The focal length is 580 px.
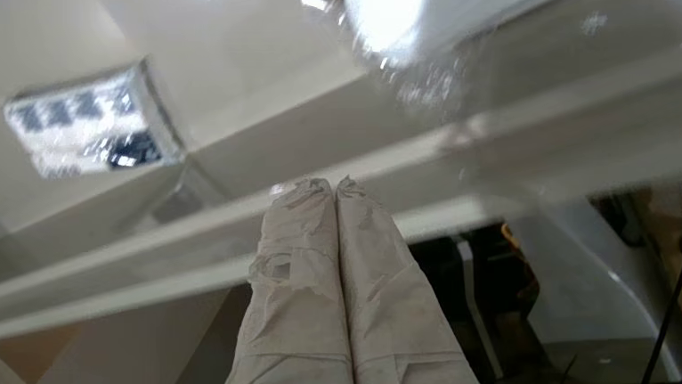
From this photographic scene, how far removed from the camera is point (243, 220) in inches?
16.98

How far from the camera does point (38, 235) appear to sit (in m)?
0.76

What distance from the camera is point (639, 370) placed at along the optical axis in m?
0.80

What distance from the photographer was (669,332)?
776mm

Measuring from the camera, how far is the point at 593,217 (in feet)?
2.36
